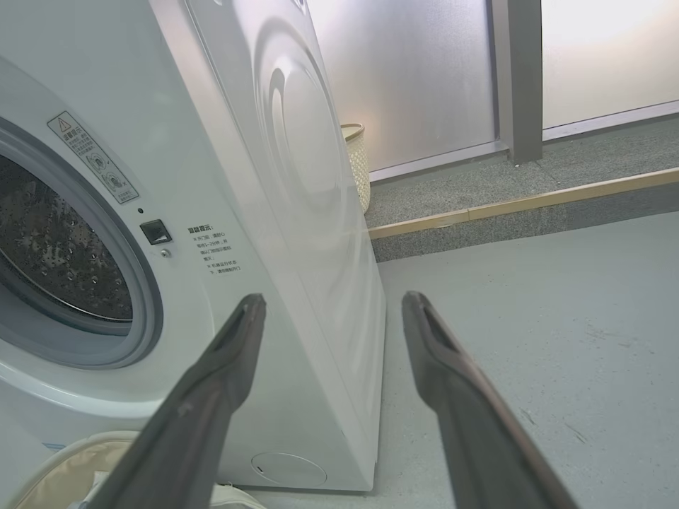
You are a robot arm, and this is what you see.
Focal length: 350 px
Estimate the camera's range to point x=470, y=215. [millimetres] 933
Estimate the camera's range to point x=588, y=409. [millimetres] 542
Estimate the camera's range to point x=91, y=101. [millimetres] 231
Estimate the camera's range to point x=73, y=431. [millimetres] 531
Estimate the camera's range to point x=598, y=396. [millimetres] 554
